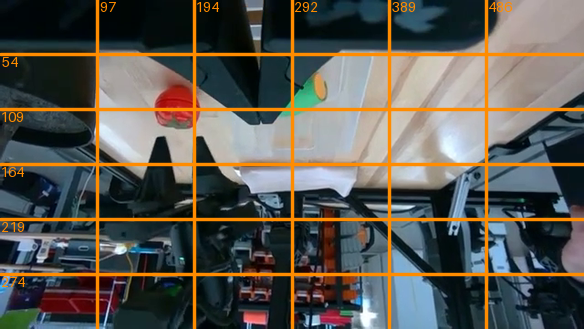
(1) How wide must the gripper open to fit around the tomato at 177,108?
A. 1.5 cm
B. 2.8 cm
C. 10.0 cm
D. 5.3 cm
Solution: D
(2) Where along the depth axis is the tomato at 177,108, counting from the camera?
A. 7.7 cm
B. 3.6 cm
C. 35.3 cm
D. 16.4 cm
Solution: C
